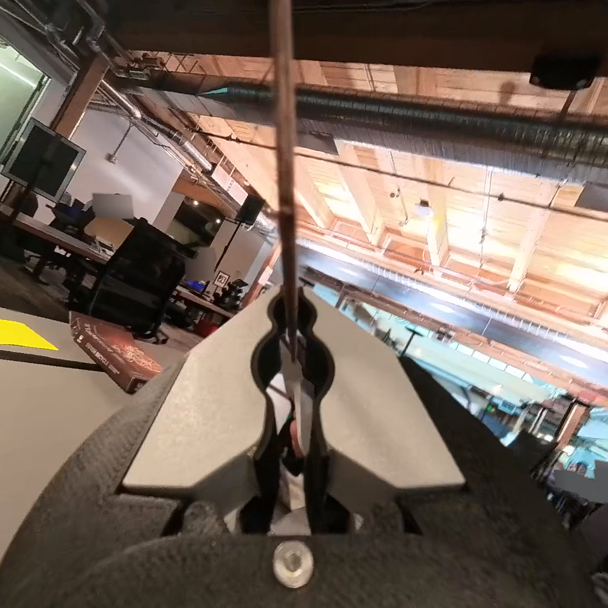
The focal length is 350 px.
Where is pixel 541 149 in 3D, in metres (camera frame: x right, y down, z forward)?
(1.519, -0.970, 2.342)

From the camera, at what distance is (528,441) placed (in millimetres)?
2145

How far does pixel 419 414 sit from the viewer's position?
3.07 inches

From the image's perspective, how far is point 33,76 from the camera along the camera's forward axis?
500.4 cm

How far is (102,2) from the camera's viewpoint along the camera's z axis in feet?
13.051

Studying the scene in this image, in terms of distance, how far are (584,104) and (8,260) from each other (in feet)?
18.336

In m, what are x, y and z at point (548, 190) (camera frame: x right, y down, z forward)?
(2.245, -1.021, 3.338)

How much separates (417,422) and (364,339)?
32 millimetres

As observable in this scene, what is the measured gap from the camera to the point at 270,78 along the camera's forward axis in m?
3.696

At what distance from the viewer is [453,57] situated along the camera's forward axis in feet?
7.809

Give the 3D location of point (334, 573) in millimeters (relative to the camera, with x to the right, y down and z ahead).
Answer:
(4, 38, 47)

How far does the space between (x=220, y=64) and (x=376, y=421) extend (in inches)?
199.46

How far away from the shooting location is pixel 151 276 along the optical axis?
219.3 centimetres

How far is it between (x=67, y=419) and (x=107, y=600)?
1.037ft

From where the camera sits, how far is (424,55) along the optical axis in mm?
2472

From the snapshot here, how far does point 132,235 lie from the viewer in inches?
78.03
